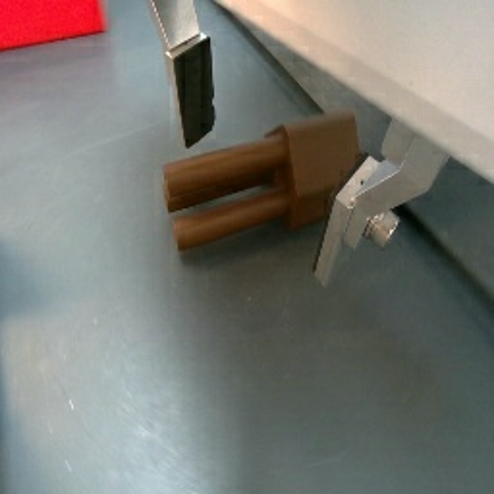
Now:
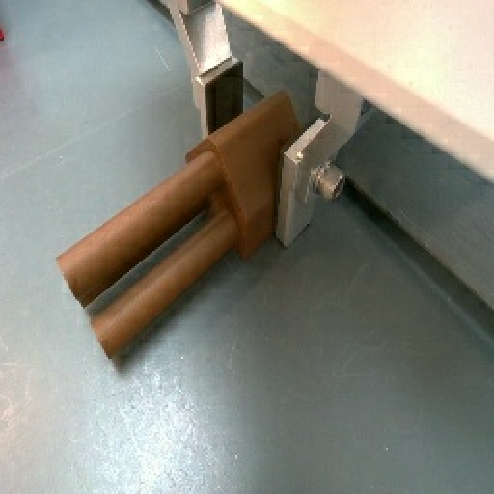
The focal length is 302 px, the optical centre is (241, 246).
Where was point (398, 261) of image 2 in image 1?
[429, 266]
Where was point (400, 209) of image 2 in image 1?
[435, 223]
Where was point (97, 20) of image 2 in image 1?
hidden
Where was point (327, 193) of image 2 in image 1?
moved
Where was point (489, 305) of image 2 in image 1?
out of view
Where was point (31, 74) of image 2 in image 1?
[128, 62]
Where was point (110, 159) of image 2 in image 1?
hidden
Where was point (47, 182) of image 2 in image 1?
[142, 150]
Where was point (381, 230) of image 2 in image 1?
[416, 239]
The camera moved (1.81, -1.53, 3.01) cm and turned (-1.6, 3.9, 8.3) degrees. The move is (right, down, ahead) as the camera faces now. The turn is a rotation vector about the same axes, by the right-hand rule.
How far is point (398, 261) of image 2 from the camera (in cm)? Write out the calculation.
Same point in image 1: (429, 266)
Lens distortion: small
Without the rotation = (429, 266) rotated by (1.6, -3.9, -8.3) degrees = (402, 232)
Disparity in y = 232 - 261 = -29 px
Pixels from centre = 232 - 246 = -14 px
Depth = (focal length · move down - pixels from centre · move ahead) / disparity = (302 · (-1.53) - (-14) · 3.01) / (-29) = (-462.06 - (-42.14)) / (-29) = -419.92 / (-29) = 14.5 cm
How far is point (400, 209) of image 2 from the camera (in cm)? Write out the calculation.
Same point in image 1: (435, 223)
Lens distortion: small, but non-square pixels can throw off triangulation
Depth by eye ≈ 13.5 cm
